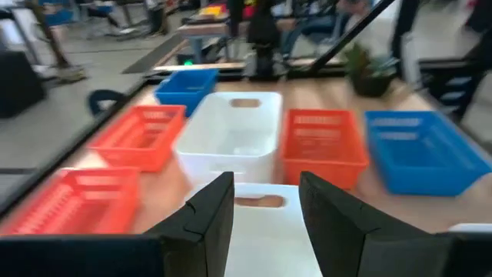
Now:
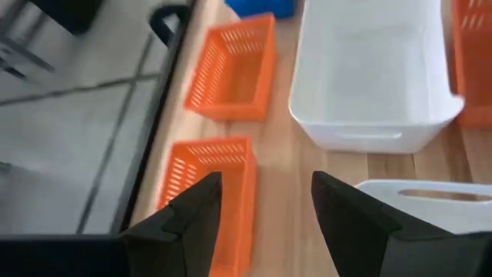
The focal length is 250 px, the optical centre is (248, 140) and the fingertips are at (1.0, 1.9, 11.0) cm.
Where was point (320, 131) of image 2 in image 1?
[195, 164]
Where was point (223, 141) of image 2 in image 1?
[112, 171]
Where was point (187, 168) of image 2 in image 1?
[67, 196]
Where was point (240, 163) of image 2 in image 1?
[121, 194]
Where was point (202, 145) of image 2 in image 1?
[92, 173]
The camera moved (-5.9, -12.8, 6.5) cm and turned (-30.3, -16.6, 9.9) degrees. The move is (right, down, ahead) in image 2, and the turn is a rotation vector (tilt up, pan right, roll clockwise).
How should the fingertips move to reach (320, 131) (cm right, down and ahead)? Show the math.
Match in image 1: (195, 164)
Lens distortion: small
With the camera's turn undone = (195, 164) rotated by (30.3, 16.6, -9.9) degrees = (261, 28)
Parallax in y = 28 - 131 = -103 px
Pixels from centre = 28 - 140 = -112 px
Depth = (focal length * move down - pixels from centre * move ahead) / parallax = (250 * (-12.8) - (-112) * 6.5) / (-103) = (-3200 - (-728)) / (-103) = -2472 / (-103) = 24.0 cm
Right of the camera = (x - centre x) * depth / focal length = (320 - 248) * 24.0 / 250 = 6.9 cm
Down from the camera = (y - centre y) * depth / focal length = (131 - 140) * 24.0 / 250 = -0.9 cm
From the fingertips = (right, down, depth) - fingertips = (6.9, -0.9, 24.0) - (1.0, 1.9, 11.0) = (5.9, -2.8, 13.0) cm
Between the fingers? no
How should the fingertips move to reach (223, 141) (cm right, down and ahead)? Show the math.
Match in image 1: (112, 171)
Lens distortion: small
With the camera's turn undone = (112, 171) rotated by (30.3, 16.6, -9.9) degrees = (187, 53)
Parallax in y = 53 - 141 = -88 px
Pixels from centre = 53 - 140 = -87 px
Depth = (focal length * move down - pixels from centre * move ahead) / parallax = (250 * (-12.8) - (-87) * 6.5) / (-88) = (-3200 - (-565.5)) / (-88) = -2634.5 / (-88) = 29.9 cm
Right of the camera = (x - centre x) * depth / focal length = (223 - 248) * 29.9 / 250 = -3.0 cm
Down from the camera = (y - centre y) * depth / focal length = (141 - 140) * 29.9 / 250 = 0.1 cm
From the fingertips = (right, down, depth) - fingertips = (-3.0, 0.1, 29.9) - (1.0, 1.9, 11.0) = (-4.0, -1.8, 18.9) cm
Between the fingers? no
